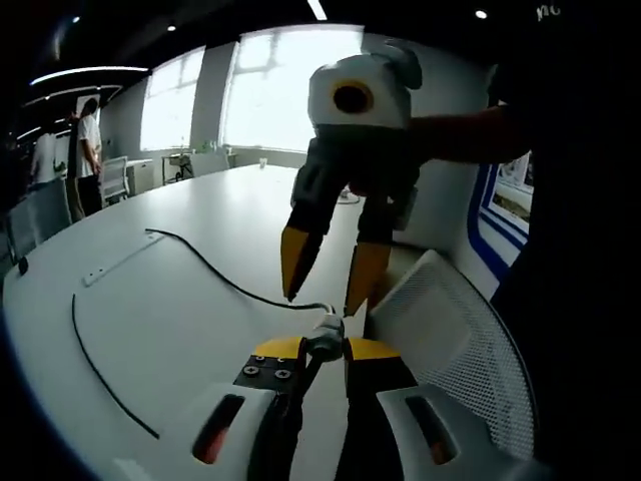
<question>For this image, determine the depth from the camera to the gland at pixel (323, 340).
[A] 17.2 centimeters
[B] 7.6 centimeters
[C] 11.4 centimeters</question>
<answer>C</answer>
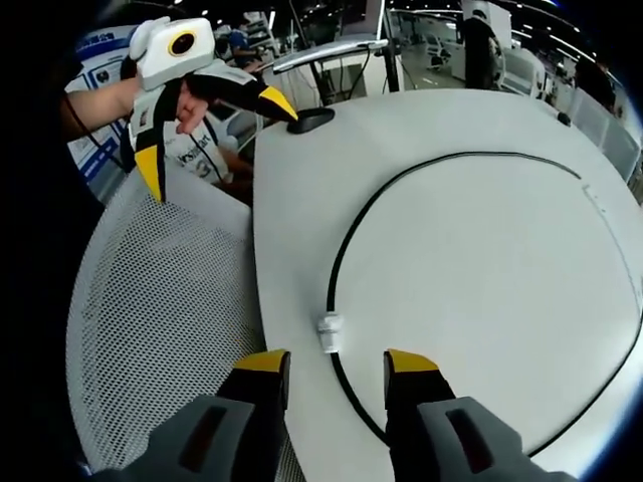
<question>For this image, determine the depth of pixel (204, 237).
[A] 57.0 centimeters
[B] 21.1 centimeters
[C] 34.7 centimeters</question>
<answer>B</answer>
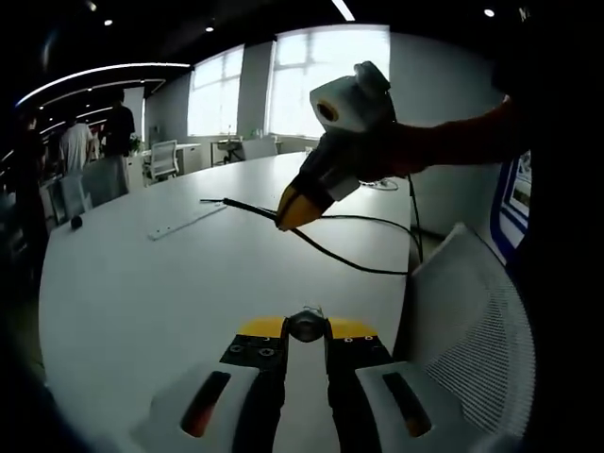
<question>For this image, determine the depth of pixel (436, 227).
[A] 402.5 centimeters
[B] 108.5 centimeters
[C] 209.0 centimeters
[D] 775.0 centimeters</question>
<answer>C</answer>
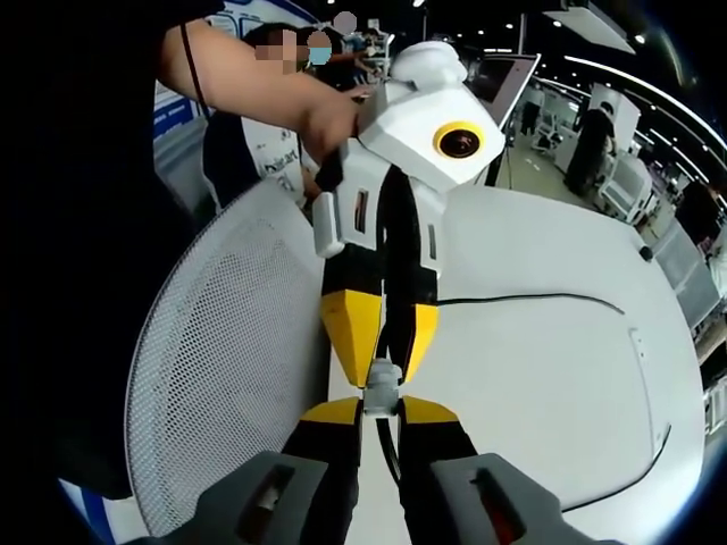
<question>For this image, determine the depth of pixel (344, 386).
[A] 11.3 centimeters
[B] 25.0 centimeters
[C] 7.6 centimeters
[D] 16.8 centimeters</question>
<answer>B</answer>
